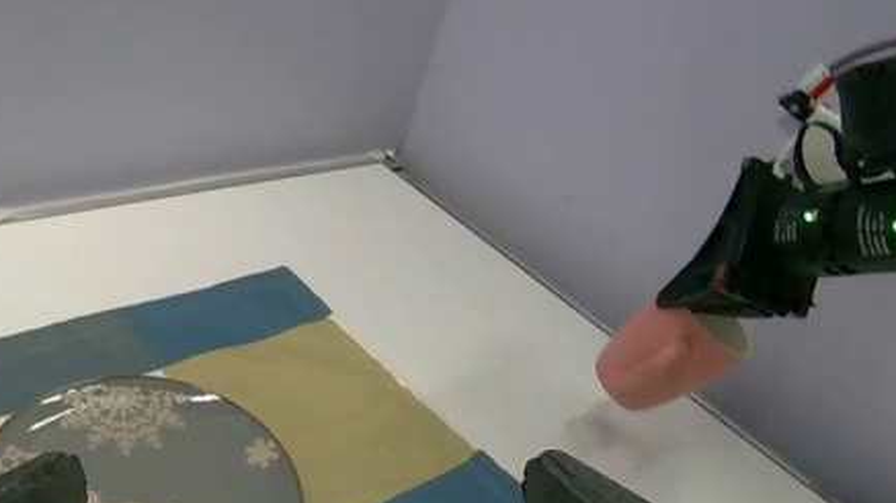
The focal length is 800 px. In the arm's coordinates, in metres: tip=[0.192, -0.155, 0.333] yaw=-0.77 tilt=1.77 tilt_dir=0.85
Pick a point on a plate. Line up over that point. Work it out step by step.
Plate: at (195, 493)
Where the gripper would land: below the image
Offset right in the image ≈ -0.013 m
Offset up in the image ≈ 0.265 m
Image right, in the arm's axes = (cos(yaw), sin(yaw)) = (cos(-0.77), sin(-0.77)) = (0.718, -0.696)
Image up, in the arm's axes = (-sin(yaw), cos(yaw)) = (0.696, 0.718)
Move = offset right * image right + offset up * image up = -0.013 * (0.718, -0.696) + 0.265 * (0.696, 0.718) = (0.175, 0.199) m
New position = tip + move = (0.192, -0.155) + (0.175, 0.199) = (0.367, 0.044) m
Length of the move = sqrt(0.175^2 + 0.199^2) = 0.265 m
Lined up to begin with (within 0.02 m)? 0.265 >= 0.02, so no
